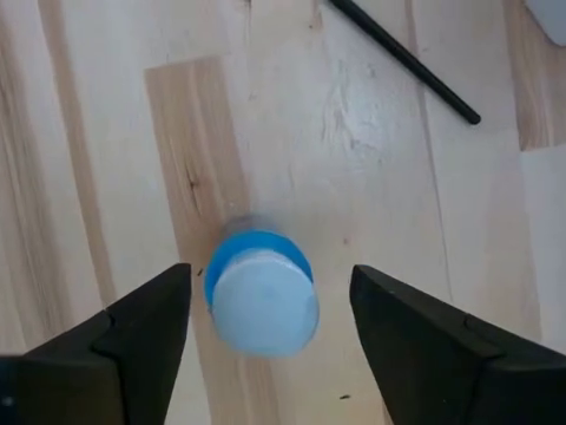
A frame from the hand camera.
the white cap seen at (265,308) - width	3.0 centimeters
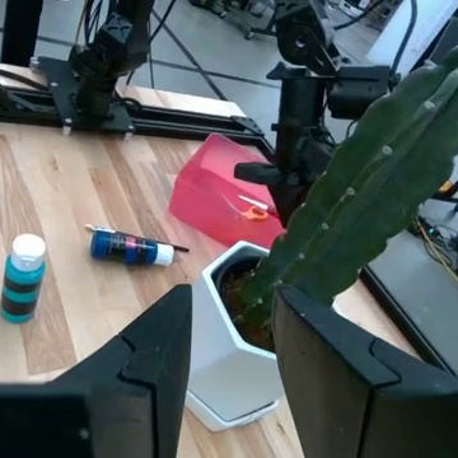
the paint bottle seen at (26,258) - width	3.2 centimeters
